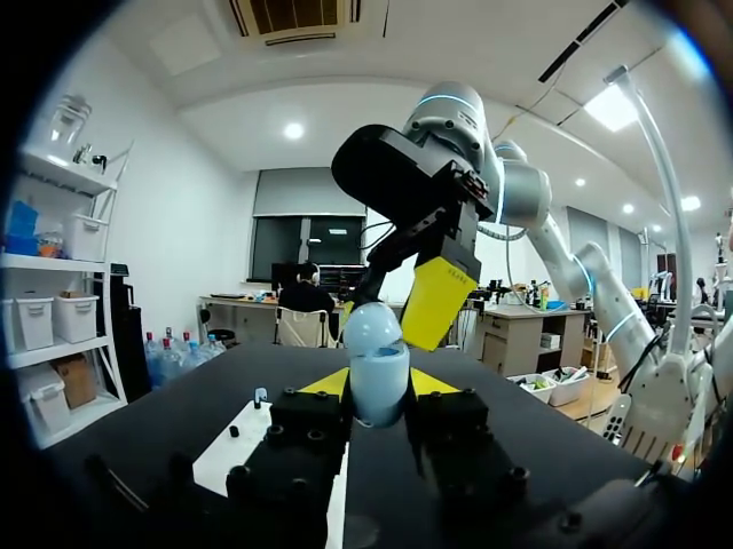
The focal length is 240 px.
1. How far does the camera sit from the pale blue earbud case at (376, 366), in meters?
0.09
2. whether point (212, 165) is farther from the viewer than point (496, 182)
Yep
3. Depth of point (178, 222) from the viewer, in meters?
1.72
